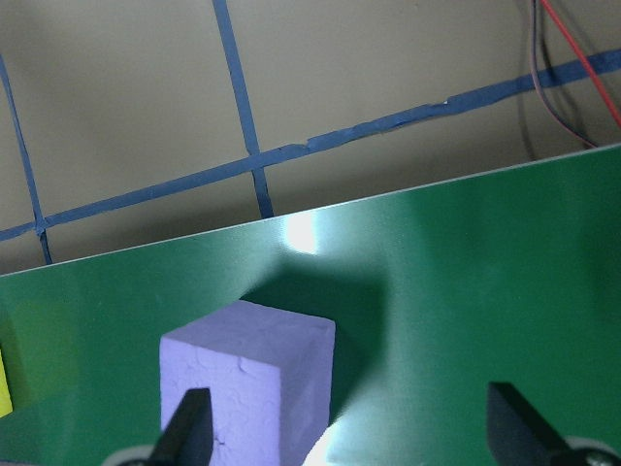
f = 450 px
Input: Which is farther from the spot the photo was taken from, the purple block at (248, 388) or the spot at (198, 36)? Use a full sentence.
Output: For the purple block at (248, 388) versus the spot at (198, 36), the deeper object is the spot at (198, 36).
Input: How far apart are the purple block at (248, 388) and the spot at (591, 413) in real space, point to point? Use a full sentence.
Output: As the crow flies, the purple block at (248, 388) to the spot at (591, 413) is 0.137 m.
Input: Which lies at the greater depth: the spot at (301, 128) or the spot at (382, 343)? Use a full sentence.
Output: Measured from the camera, the farther of the spot at (301, 128) and the spot at (382, 343) is the spot at (301, 128).
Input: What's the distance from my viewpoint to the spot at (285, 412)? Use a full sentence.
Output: The camera sees the spot at (285, 412) at a depth of 0.184 m.
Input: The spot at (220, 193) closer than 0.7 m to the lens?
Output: Yes
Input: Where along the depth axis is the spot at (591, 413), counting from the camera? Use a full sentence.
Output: From where the picture was taken, the spot at (591, 413) is about 0.177 m away.
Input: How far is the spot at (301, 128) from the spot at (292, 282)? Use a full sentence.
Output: The vector from the spot at (301, 128) to the spot at (292, 282) has a length of 0.112 m.
